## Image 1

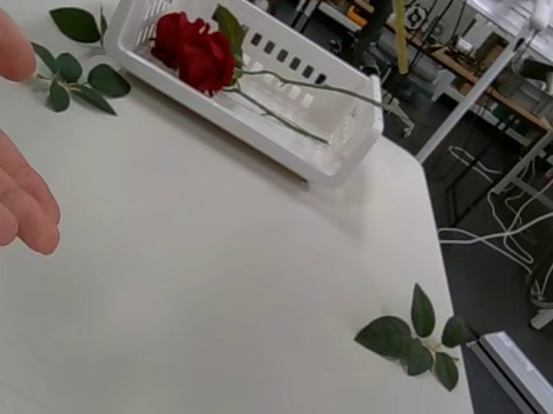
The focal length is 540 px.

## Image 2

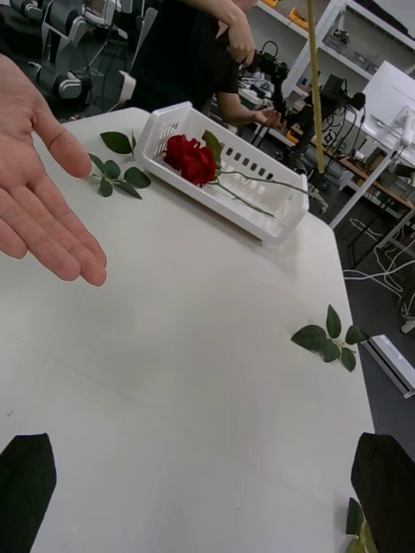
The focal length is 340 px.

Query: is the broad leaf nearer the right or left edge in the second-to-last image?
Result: left
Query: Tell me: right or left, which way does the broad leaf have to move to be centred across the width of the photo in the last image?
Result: right
